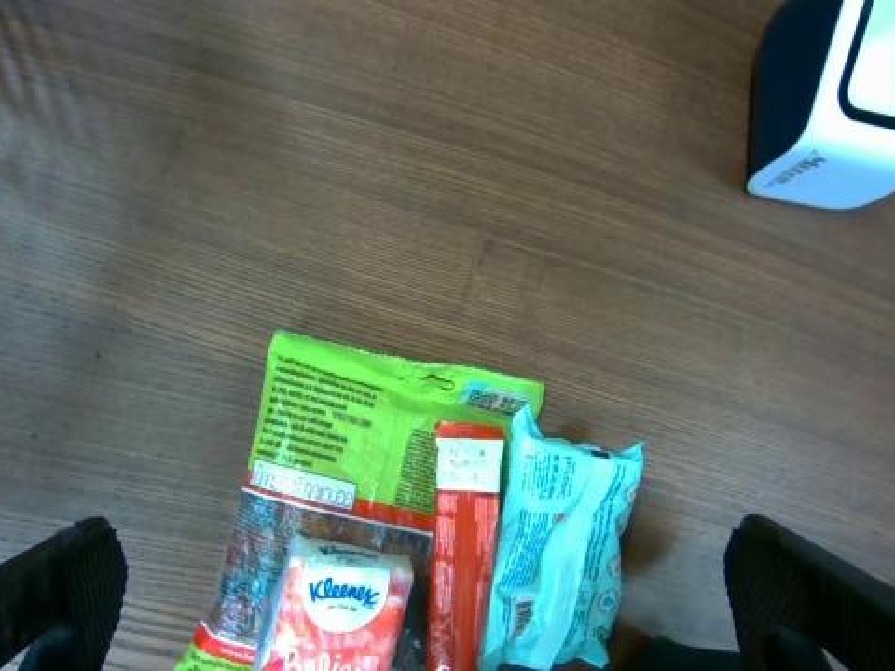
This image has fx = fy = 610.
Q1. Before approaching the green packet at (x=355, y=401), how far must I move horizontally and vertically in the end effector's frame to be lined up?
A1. 3.4 centimeters left and 8.1 centimeters down.

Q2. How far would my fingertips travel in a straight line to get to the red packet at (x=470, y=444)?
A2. About 19.6 centimeters.

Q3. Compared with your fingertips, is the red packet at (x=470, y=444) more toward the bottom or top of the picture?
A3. Top.

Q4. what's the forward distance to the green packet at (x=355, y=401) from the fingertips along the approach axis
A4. About 17.3 centimeters.

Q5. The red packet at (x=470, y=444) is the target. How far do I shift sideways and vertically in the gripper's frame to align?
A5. 2.1 centimeters right and 10.1 centimeters down.

